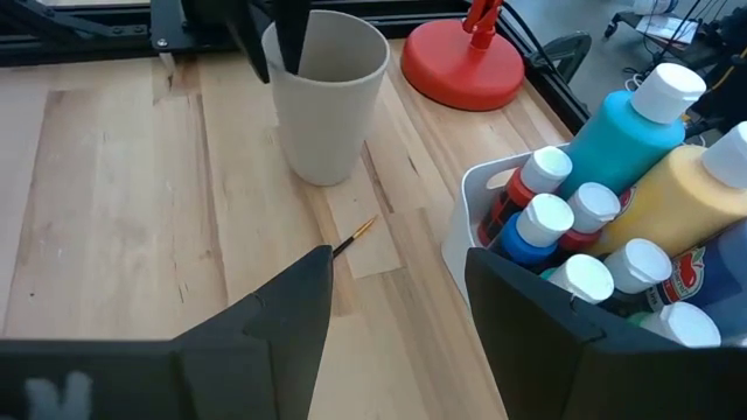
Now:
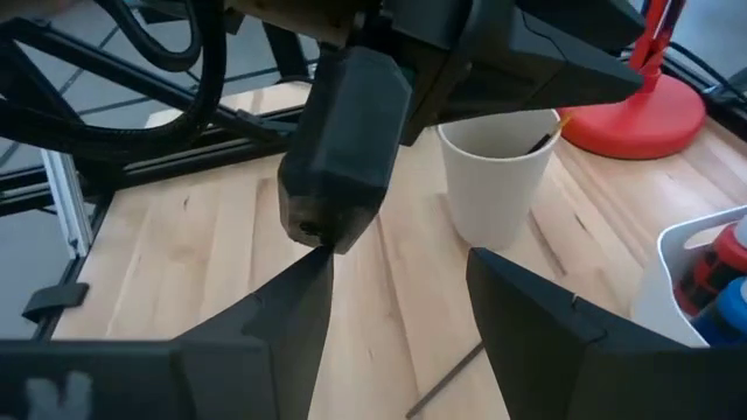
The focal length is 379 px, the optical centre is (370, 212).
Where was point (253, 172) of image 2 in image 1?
[43, 80]
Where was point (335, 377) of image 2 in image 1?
[135, 322]
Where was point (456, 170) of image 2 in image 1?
[286, 96]
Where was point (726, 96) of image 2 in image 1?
[540, 62]
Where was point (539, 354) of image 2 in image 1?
on the gripper
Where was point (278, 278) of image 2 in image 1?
on the gripper
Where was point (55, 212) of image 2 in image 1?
out of view
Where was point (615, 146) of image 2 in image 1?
[451, 95]
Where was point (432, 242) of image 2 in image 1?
[264, 176]
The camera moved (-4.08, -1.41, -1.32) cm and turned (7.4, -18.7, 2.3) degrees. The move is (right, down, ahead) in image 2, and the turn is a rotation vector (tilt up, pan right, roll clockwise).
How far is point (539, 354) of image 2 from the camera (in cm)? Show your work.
Match in image 1: it moves with the camera, so can't triangulate
Estimated depth ≈ 6.9 cm
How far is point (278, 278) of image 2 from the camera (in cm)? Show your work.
Match in image 1: it moves with the camera, so can't triangulate
Estimated depth ≈ 8.3 cm
